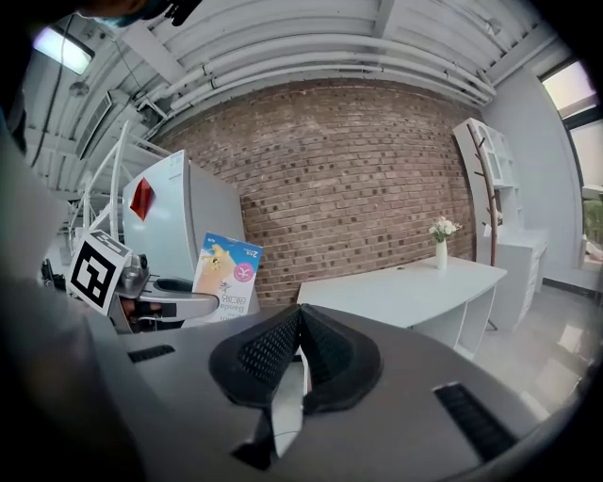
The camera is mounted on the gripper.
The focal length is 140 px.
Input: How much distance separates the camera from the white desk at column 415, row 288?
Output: Around 604mm.
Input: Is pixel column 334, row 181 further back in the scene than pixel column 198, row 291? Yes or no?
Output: Yes.
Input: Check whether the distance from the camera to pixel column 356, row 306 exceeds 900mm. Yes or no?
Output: No.
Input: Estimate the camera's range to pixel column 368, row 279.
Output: Around 863mm.
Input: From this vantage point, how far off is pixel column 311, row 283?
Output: Around 982mm.
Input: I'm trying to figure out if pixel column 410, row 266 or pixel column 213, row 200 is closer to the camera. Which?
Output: Pixel column 213, row 200.
